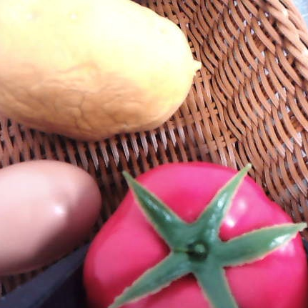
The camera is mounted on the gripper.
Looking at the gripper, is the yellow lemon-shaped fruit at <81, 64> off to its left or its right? left
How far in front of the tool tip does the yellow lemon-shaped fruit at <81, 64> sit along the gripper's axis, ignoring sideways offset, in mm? around 26mm
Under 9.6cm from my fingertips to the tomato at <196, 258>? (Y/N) Y
